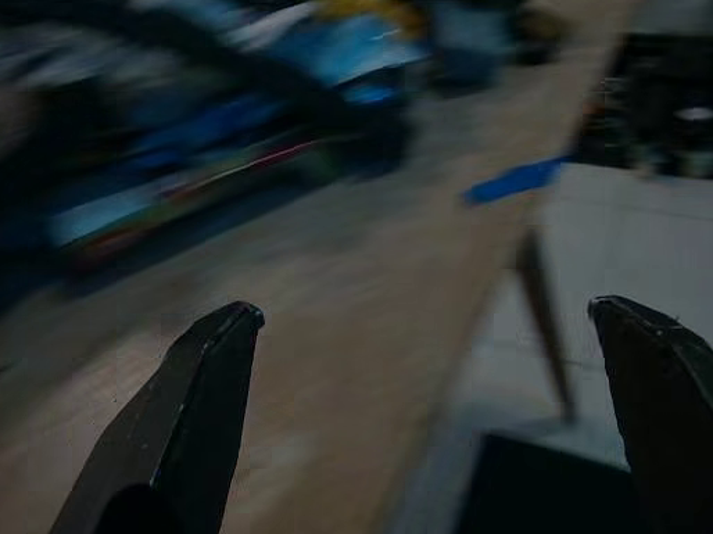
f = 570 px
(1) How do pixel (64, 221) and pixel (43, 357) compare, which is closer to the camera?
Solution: Pixel (43, 357) sits closer.
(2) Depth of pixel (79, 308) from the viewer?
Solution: Roughly 25.2 cm.
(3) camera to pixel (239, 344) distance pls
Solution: 9.8 cm from the camera.
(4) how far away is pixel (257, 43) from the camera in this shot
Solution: I'd say 29.6 cm.
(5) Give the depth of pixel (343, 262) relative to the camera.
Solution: Maybe 25.3 cm.
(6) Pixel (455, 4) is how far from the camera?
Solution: It's 38.7 cm away.
